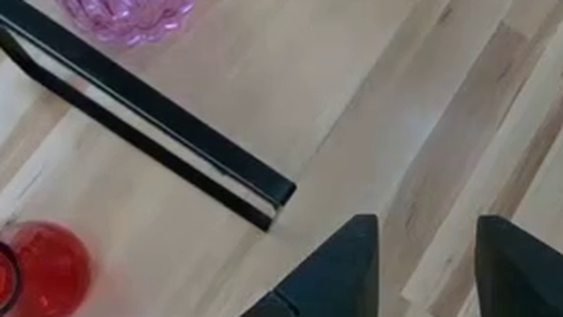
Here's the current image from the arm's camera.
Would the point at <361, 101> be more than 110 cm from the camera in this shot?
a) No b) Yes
a)

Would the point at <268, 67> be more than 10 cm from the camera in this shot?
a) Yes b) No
a)

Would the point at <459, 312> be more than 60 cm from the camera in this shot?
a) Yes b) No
b)

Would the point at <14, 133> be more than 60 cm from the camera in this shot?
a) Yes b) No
b)

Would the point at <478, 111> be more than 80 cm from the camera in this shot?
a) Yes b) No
b)

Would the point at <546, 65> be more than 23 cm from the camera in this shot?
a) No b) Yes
b)

